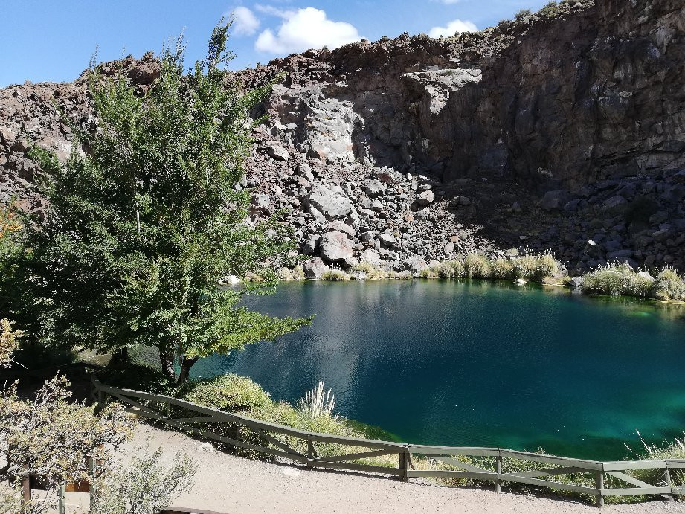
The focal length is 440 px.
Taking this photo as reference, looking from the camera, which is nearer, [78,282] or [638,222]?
[78,282]

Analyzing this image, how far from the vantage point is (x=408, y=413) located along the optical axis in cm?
1312

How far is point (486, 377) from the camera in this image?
1573 cm

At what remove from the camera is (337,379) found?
15523 mm

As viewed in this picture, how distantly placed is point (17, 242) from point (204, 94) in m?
8.18

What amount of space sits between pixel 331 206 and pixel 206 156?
117 feet

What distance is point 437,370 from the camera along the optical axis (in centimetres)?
1655

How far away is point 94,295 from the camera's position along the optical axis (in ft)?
35.4

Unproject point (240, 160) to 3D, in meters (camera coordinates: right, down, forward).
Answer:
(-2.65, -2.51, 11.35)

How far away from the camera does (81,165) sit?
11.5m

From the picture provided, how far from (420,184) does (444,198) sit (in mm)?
3574

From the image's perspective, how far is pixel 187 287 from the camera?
959 cm

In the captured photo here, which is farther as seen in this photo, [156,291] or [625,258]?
[625,258]

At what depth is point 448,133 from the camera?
53.1 meters

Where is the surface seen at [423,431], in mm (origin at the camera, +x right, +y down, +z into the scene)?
(2237, 4822, 12047)

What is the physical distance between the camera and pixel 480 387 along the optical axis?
14.9 m

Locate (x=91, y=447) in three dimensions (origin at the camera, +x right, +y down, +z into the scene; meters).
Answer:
(-2.43, 1.84, 4.22)

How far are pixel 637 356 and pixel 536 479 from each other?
532 inches

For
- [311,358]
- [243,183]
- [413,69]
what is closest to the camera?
[311,358]

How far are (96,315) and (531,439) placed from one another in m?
11.6

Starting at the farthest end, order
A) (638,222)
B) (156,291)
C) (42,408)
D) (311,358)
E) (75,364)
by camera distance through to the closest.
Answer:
1. (638,222)
2. (311,358)
3. (75,364)
4. (156,291)
5. (42,408)

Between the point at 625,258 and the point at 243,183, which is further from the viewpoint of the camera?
the point at 243,183

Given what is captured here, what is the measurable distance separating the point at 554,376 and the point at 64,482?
16.0 metres
